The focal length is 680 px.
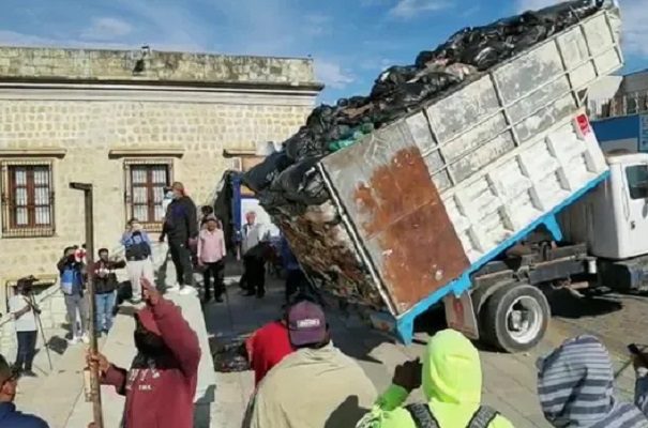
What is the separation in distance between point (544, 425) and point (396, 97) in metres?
3.51

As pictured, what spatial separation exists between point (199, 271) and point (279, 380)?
38.9ft

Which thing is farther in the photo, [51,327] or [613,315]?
[51,327]

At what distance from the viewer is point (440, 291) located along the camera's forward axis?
271 inches

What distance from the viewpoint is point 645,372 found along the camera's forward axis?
10.3 ft

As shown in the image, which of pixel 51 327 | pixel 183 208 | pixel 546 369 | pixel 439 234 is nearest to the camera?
pixel 546 369

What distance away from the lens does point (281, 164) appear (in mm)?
7719

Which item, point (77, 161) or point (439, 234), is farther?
point (77, 161)

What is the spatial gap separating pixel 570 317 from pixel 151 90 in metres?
13.4

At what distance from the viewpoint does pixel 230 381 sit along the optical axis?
7180 millimetres

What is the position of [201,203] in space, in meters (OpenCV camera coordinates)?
(-3.52, -0.29, 19.50)

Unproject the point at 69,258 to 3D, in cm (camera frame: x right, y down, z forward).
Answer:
(-430, 75, 1140)

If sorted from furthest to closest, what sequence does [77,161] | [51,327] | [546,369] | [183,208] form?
[77,161] > [51,327] > [183,208] > [546,369]

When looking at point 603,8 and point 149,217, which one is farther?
point 149,217

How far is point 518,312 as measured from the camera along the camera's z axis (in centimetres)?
817

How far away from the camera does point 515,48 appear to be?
24.7 ft

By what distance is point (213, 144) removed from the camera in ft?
64.5

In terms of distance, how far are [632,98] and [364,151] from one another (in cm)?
1747

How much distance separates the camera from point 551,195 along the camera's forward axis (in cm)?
765

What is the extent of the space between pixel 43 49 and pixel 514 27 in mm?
14606

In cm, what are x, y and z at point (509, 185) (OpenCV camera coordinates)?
(203, -31, 742)

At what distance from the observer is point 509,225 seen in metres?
7.40

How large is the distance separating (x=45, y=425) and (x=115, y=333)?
19.9ft
